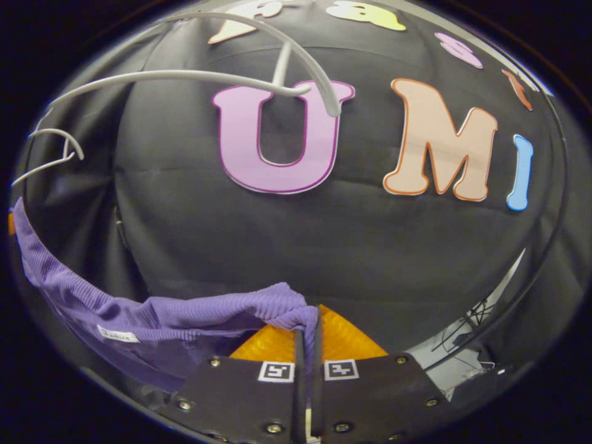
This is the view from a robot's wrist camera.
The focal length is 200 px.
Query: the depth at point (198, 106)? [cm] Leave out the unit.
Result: 34.8
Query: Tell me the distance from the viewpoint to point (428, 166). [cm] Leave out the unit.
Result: 34.3
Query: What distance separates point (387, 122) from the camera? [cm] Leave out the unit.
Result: 32.7
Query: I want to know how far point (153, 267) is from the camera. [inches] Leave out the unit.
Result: 17.8
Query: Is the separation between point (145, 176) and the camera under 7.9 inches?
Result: no
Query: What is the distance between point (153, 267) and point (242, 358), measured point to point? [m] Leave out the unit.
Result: 0.553
